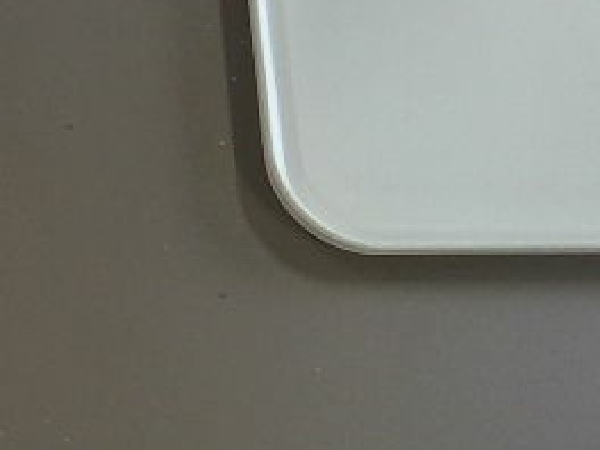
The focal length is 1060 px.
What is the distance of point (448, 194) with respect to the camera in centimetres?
36.6

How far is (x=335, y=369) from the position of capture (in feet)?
1.087

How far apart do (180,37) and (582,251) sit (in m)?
0.153

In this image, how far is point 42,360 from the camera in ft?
0.995

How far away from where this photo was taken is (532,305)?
1.187 feet

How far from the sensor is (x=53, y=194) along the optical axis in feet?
1.063

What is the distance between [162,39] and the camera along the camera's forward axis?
356mm

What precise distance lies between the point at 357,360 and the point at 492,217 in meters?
0.072

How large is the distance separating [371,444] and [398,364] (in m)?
0.028

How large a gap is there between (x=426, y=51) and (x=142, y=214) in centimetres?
12.3

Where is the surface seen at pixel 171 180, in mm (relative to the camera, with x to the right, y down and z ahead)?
(-41, -14, 338)

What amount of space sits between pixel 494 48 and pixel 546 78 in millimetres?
22

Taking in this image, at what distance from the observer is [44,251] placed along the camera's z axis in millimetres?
316

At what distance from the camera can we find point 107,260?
0.321 meters

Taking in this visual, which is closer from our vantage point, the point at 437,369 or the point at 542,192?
the point at 437,369

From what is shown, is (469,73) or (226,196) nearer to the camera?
(226,196)

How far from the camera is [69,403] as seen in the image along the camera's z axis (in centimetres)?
30.1

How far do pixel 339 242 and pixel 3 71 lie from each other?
0.120m

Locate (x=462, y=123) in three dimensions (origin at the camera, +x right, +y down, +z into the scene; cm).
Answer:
(5.6, -3.5, 37.9)

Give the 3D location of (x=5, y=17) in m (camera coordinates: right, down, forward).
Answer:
(-0.096, -0.068, 0.342)
